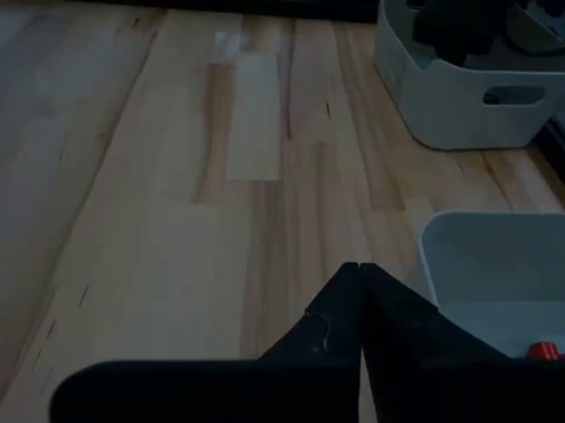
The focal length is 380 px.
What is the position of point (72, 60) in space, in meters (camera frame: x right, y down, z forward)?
(-0.207, -0.150, 0.400)

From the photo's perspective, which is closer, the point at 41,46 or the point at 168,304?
the point at 168,304

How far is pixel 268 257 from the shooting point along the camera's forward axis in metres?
0.250

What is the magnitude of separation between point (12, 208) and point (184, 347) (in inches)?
6.26

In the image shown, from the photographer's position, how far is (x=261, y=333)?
21.7 cm

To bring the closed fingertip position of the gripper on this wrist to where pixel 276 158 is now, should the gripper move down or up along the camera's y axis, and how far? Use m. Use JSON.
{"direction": "up", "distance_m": 0.063}

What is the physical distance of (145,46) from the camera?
1.402ft

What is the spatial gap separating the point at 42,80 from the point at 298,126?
240 mm

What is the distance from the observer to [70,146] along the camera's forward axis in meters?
0.315

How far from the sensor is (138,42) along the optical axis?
43.2 cm

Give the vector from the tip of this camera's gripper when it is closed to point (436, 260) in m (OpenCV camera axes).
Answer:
(0.062, 0.008, 0.095)

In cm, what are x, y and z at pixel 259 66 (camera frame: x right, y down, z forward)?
(-2.3, -15.5, 41.3)

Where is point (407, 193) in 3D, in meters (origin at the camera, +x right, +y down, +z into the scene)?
(0.099, -0.014, 0.294)

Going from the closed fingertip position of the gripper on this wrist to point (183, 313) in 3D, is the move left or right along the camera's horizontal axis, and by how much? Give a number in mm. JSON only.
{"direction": "left", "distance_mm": 78}

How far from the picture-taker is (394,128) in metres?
0.350

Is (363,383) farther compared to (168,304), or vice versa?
(168,304)

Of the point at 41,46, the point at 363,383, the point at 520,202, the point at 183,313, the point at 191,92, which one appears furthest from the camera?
the point at 41,46

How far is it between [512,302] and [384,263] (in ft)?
0.280

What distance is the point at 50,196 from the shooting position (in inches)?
11.03

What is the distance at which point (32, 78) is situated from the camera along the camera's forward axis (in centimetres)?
37.6

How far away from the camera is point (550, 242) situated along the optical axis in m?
0.199

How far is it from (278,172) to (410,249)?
118 millimetres

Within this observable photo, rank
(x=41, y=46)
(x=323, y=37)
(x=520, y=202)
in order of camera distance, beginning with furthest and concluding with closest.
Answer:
(x=323, y=37) → (x=41, y=46) → (x=520, y=202)

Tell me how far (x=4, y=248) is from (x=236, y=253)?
140mm

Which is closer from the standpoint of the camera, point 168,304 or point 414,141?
point 168,304

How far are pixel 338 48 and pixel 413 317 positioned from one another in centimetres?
44.0

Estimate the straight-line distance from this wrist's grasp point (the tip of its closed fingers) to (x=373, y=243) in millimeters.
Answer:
158
